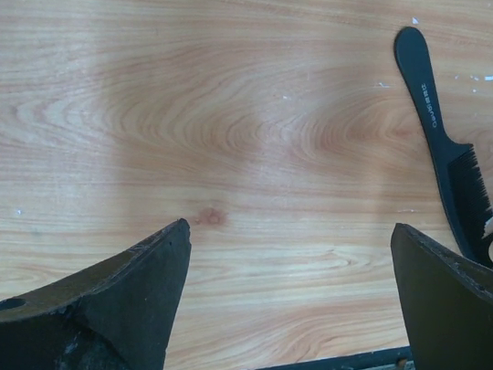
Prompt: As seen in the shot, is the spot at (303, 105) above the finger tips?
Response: Yes.

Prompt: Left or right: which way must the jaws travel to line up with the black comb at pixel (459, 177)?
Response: Right.

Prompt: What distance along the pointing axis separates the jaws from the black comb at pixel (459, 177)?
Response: Approx. 3.7 inches.

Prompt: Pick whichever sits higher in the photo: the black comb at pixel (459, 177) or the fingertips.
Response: The black comb at pixel (459, 177).

